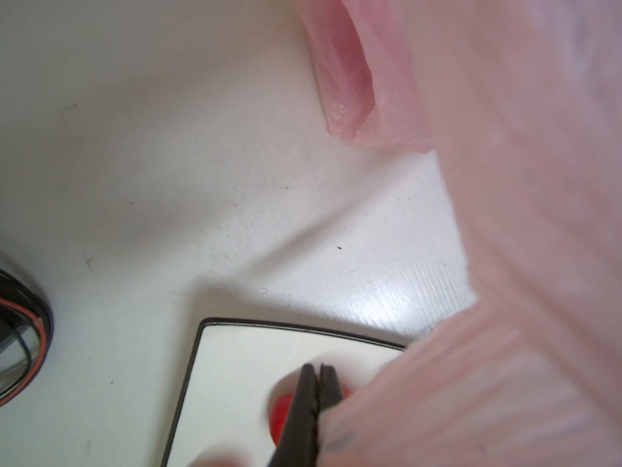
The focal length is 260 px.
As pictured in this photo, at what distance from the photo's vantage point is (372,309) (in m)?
0.205

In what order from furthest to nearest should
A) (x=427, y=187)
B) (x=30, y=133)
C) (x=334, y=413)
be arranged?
(x=427, y=187)
(x=30, y=133)
(x=334, y=413)

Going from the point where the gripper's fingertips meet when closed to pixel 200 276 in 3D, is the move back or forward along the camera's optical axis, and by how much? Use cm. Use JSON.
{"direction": "forward", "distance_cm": 8.3}

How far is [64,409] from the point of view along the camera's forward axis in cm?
16.5

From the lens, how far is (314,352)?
18.5 cm

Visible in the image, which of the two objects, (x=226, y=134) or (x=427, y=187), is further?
(x=427, y=187)

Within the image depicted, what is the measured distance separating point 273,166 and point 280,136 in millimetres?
20

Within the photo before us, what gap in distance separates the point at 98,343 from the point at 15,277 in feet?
0.184

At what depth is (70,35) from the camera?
6.17 inches

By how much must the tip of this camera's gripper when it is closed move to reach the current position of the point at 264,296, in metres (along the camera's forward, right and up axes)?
(0.093, -0.035, 0.009)

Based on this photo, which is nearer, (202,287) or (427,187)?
(202,287)

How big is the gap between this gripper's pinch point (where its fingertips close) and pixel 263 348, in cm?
8.9

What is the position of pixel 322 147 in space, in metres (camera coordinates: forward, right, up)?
(0.190, 0.008, 0.058)

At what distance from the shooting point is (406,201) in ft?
0.678

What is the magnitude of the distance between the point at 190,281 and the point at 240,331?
47mm

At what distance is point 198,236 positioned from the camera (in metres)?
0.176

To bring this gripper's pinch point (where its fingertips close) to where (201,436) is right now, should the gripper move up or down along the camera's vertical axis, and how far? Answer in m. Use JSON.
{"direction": "down", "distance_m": 0.074}

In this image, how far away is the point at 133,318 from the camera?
171 mm

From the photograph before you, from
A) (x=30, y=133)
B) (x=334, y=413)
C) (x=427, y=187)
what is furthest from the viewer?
(x=427, y=187)

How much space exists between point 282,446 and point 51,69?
217 millimetres

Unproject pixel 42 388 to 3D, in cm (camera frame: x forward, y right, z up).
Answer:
(16.2, -16.0, -8.7)

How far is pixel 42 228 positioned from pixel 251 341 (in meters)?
0.137

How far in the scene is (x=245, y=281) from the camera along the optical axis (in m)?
0.183

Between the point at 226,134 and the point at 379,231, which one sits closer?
the point at 226,134

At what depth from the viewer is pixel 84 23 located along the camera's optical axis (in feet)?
0.518

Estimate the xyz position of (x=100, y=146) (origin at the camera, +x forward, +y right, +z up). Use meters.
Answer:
(0.162, -0.127, 0.049)

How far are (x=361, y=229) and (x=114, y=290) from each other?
0.553ft
